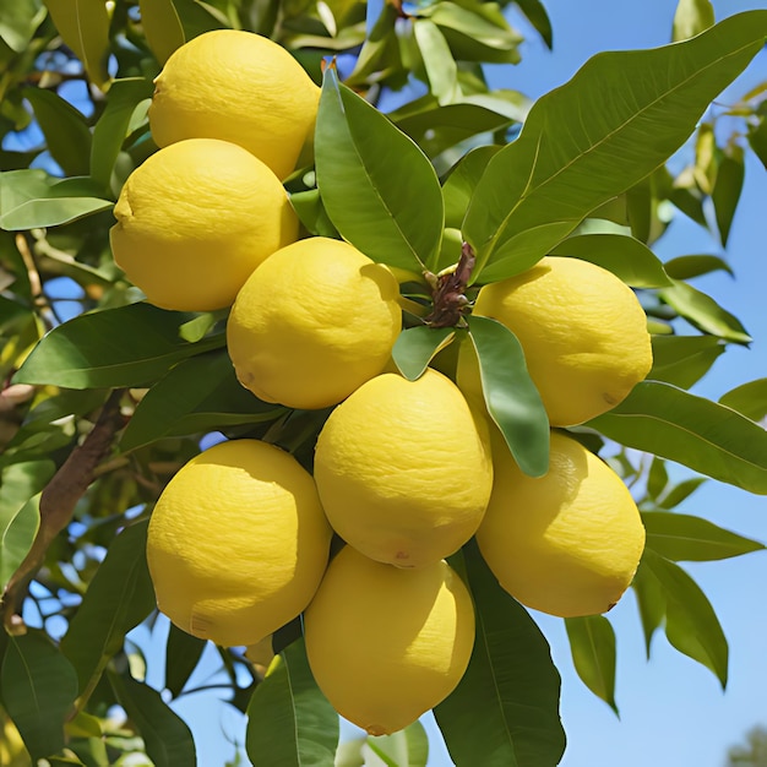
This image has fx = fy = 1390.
The lemon cluster has a depth from the camera of 18.9 inches.
From where the picture was taken, the lemon located at (238, 543) is about 19.4 inches away.
By my estimate, the green leaf located at (110, 349) is 22.7 inches from the camera.
The depth of the sunlit leaf located at (376, 180) is 20.4 inches.
In terms of distance to the camera, between the surface at (267, 12) and the surface at (347, 104) the larger belongs to the surface at (267, 12).
